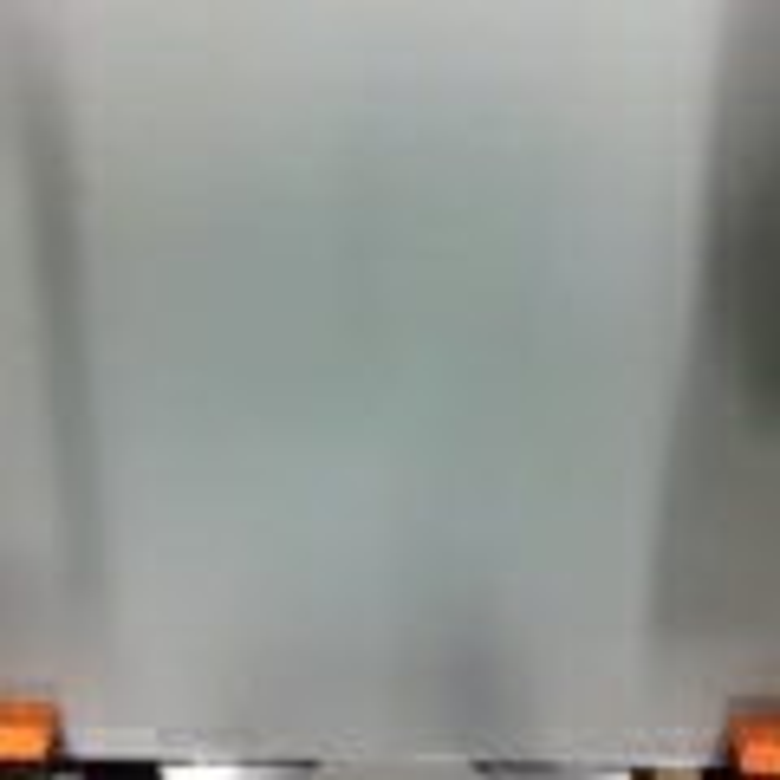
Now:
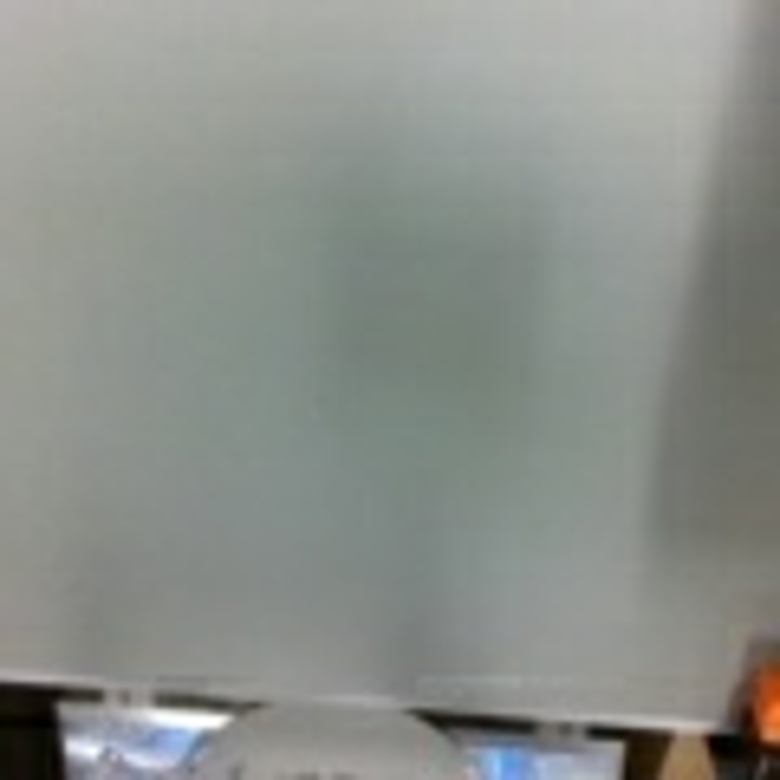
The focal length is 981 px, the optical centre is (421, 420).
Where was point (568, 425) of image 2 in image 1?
[589, 546]
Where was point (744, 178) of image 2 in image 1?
[707, 379]
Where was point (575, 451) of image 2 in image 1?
[595, 564]
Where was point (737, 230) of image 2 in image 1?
[705, 412]
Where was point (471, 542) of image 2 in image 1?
[518, 632]
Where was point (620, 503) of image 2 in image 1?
[629, 600]
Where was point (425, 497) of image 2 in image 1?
[484, 600]
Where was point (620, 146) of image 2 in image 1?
[621, 359]
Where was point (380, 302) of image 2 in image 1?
[451, 466]
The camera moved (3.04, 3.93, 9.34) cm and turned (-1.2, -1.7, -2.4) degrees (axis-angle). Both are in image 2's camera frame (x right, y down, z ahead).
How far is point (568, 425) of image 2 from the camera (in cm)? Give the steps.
Match in image 1: (589, 546)
Lens distortion: small
Without the rotation = (589, 546) rotated by (1.2, 1.7, 2.4) degrees = (614, 533)
Disparity in y = 533 - 425 = 108 px
Pixels from centre = 533 - 420 = 113 px
Depth = (focal length · move down - pixels from centre · move ahead) / disparity = (981 · 3.93 - 113 · 9.34) / 108 = (3855.33 - 1055.42) / 108 = 2799.91 / 108 = 25.9 cm
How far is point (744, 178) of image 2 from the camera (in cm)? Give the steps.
Match in image 1: (707, 379)
Lens distortion: small
Without the rotation = (707, 379) rotated by (1.2, 1.7, 2.4) degrees = (741, 371)
Disparity in y = 371 - 178 = 193 px
Pixels from centre = 371 - 420 = -49 px
Depth = (focal length · move down - pixels from centre · move ahead) / disparity = (981 · 3.93 - (-49) · 9.34) / 193 = (3855.33 - (-457.66)) / 193 = 4312.99 / 193 = 22.3 cm
